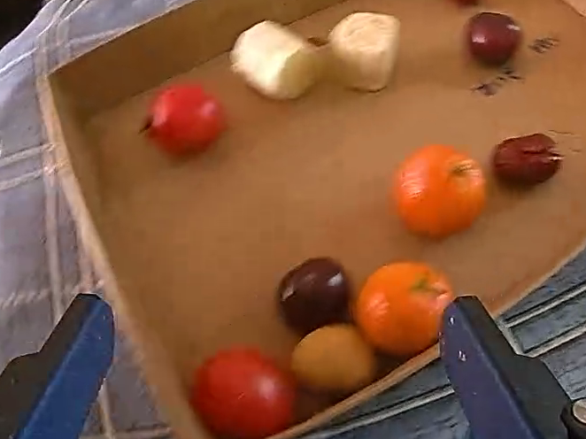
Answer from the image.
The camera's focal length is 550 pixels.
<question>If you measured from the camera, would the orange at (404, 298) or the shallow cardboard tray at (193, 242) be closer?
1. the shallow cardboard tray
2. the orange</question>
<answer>2.</answer>
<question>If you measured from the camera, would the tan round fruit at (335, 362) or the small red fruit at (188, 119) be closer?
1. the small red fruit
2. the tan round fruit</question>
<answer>2.</answer>
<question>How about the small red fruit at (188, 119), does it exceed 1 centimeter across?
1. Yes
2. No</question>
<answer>1.</answer>
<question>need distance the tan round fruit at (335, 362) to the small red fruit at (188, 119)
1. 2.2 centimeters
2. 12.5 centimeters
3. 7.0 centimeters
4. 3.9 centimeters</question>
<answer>2.</answer>
